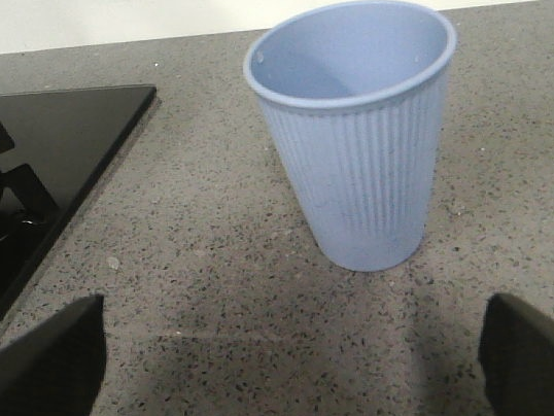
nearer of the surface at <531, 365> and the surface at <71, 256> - The surface at <531, 365>
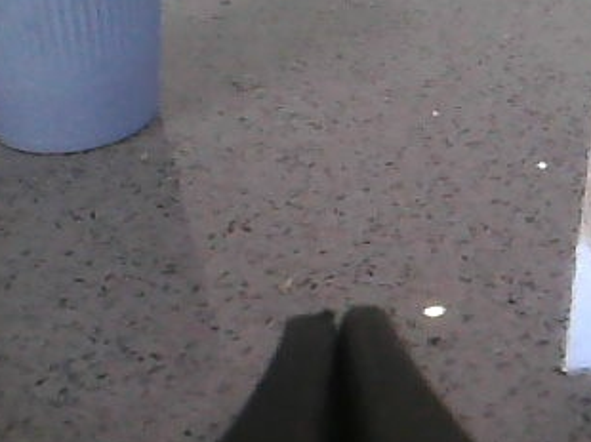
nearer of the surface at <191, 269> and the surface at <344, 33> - The surface at <191, 269>
